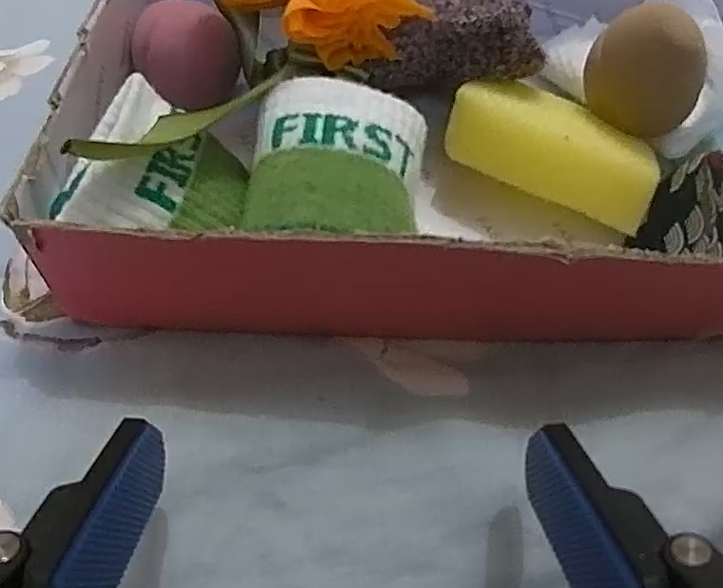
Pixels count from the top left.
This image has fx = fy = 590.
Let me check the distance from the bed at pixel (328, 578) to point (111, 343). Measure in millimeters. 87
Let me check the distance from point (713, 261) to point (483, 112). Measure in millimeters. 81
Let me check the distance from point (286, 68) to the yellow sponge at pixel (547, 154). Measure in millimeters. 83
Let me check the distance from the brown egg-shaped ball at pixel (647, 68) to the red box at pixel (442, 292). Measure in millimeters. 98
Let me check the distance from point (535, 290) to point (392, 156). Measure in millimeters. 50
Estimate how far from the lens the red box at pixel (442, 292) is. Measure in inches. 5.4
